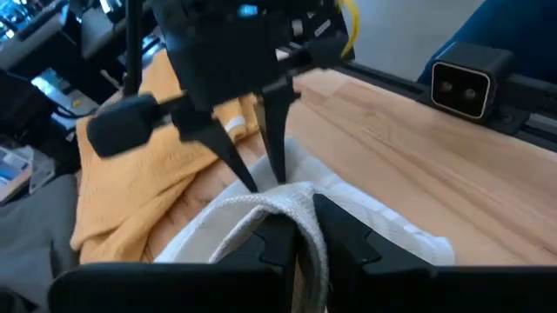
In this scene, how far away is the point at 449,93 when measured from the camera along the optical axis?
223mm

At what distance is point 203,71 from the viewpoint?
13.6 cm

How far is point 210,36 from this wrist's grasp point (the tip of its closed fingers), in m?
0.09

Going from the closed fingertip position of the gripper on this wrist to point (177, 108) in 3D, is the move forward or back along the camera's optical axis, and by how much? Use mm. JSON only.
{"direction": "forward", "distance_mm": 76}

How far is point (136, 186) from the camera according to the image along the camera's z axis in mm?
332

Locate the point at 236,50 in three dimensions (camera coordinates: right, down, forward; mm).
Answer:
(-22, -53, 137)

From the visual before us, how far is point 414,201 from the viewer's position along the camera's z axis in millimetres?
211

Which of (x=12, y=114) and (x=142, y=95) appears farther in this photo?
(x=12, y=114)

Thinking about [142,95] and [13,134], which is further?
[13,134]

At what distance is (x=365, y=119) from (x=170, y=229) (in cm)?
23.6

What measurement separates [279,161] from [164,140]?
0.19 metres

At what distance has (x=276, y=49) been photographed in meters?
0.14

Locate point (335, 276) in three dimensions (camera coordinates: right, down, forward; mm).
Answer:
(15, 33, 79)

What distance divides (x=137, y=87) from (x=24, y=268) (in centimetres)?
28.1

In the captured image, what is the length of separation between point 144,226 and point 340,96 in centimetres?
25.8

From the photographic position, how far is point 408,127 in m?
0.25

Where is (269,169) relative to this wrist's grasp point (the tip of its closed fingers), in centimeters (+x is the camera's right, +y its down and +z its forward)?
(-2.1, -0.9, 15.3)

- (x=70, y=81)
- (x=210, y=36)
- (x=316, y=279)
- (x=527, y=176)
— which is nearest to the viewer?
(x=316, y=279)

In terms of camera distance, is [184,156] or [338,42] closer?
[338,42]

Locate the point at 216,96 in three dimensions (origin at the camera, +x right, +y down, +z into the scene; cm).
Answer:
(-3.3, -3.2, 14.3)

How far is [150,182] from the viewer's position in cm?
32.5

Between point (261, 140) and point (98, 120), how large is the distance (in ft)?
0.59

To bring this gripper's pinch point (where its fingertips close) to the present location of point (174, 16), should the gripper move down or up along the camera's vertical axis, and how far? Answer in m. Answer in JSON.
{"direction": "up", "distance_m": 0.092}

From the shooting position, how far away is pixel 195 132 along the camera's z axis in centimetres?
19.3

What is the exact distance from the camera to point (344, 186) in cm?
24.0

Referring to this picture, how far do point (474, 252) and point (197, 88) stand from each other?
0.634ft

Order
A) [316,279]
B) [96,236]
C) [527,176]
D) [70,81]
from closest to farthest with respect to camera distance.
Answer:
[316,279], [527,176], [96,236], [70,81]
